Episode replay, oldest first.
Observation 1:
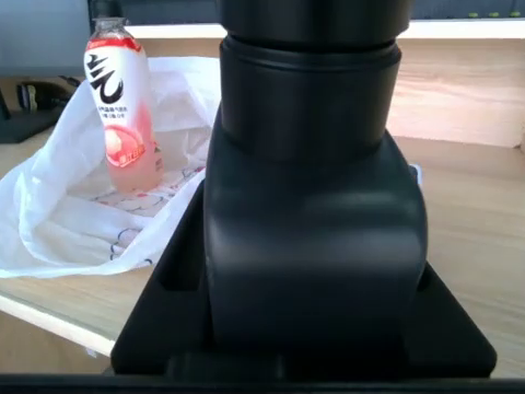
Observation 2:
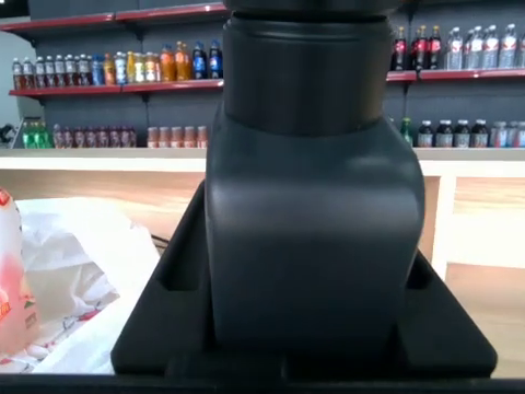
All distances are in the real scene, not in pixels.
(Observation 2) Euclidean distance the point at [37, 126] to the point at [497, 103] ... 232.8 cm
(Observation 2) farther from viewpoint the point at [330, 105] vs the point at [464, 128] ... The point at [464, 128]
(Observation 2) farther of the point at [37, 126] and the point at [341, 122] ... The point at [37, 126]
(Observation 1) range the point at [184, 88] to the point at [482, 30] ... 37.7 cm
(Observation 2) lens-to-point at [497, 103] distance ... 171.9 cm
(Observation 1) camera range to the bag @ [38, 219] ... 33.4 cm
